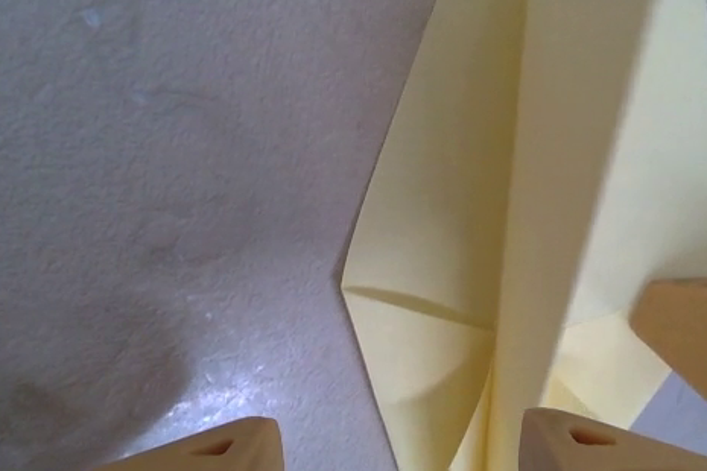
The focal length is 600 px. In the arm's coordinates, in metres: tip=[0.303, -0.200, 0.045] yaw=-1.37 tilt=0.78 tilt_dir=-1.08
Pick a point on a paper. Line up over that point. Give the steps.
Paper: pixel (479, 221)
Where the gripper would land: (291, 370)
Gap right in the picture ~ 0.050 m
Gap up in the picture ~ 0.021 m
Picture right, in the arm's axes = (cos(yaw), sin(yaw)) = (cos(-1.37), sin(-1.37)) = (0.199, -0.980)
Picture up, in the arm's axes = (-sin(yaw), cos(yaw)) = (0.980, 0.199)
Move = gap right * picture right + gap up * picture up = 0.050 * (0.199, -0.980) + 0.021 * (0.980, 0.199) = (0.031, -0.045) m
Target = tip + move = (0.303, -0.200) + (0.031, -0.045) = (0.334, -0.245) m
Distance to move = sqrt(0.031**2 + (-0.045)**2) = 0.055 m
Lined up to begin with (within 0.02 m)? 0.055 >= 0.02, so no
